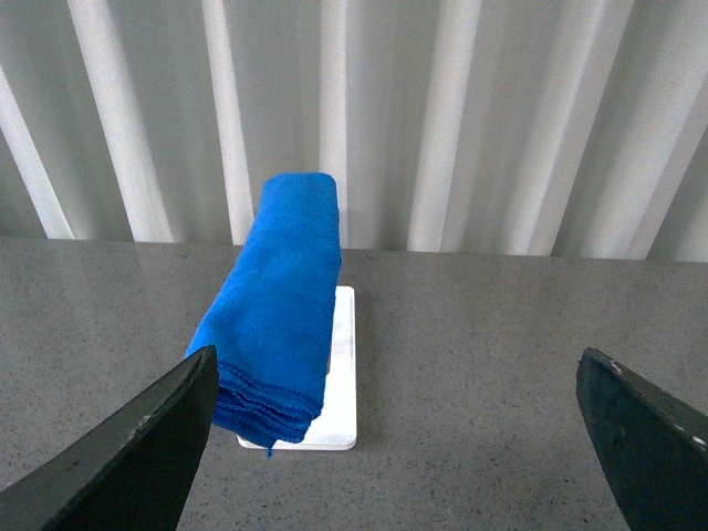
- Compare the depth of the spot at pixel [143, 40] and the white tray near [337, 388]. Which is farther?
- The spot at pixel [143, 40]
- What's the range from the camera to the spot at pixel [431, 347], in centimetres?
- 52.1 cm
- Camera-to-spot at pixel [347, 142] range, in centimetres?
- 60.5 cm
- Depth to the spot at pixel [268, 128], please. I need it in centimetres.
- 61.4 cm
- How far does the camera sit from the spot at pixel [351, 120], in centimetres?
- 59.0 cm
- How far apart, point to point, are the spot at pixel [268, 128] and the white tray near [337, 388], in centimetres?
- 37.1 cm
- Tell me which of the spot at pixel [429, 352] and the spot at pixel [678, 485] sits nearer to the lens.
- The spot at pixel [678, 485]
